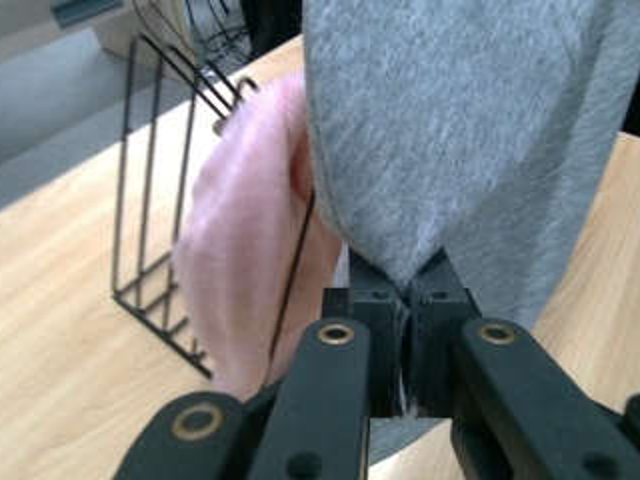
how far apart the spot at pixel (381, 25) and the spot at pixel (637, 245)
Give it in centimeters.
About 40 centimeters apart.

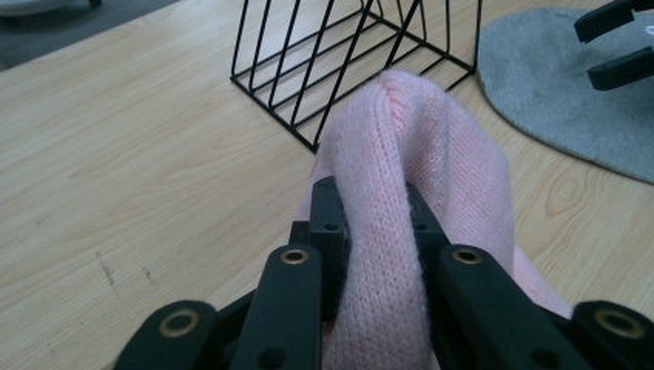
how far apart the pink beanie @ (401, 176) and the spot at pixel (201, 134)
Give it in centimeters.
About 25 centimeters apart.

